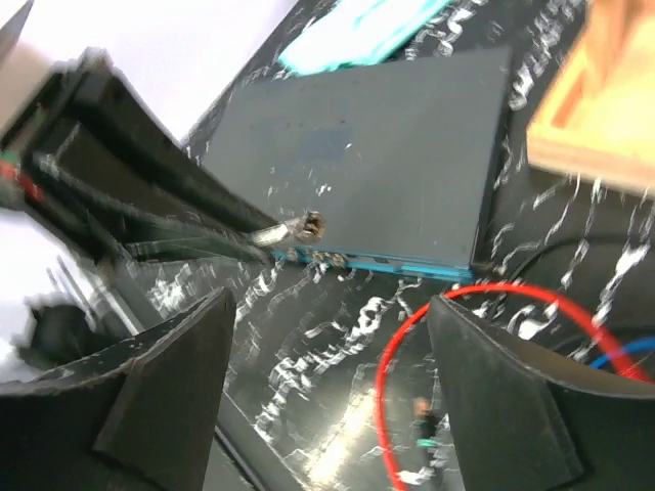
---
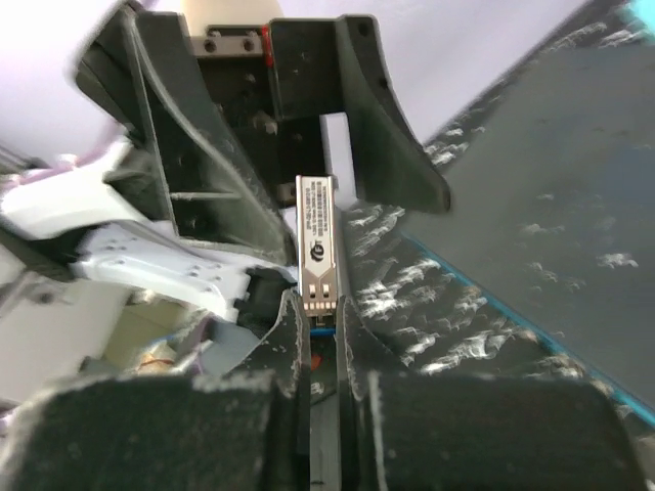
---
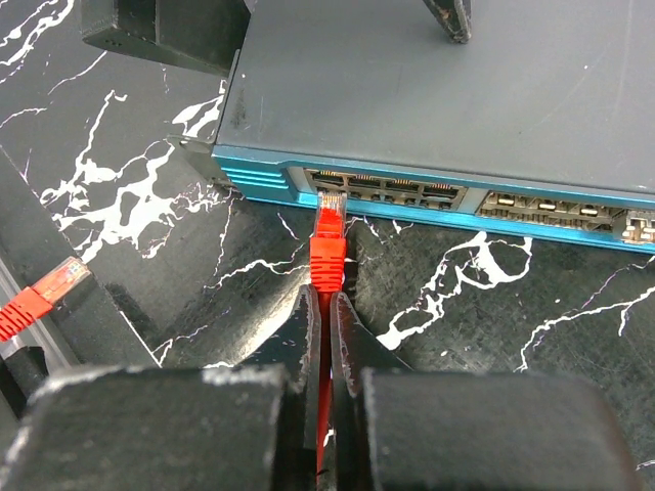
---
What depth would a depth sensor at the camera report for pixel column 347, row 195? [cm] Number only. 16.3
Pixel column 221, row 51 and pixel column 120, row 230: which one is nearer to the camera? pixel column 221, row 51
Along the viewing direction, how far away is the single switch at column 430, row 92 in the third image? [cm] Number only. 13.9
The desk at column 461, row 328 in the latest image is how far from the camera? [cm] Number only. 15.9
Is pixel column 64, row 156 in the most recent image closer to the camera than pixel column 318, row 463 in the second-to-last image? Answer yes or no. yes
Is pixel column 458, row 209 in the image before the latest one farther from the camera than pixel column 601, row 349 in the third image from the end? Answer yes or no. yes
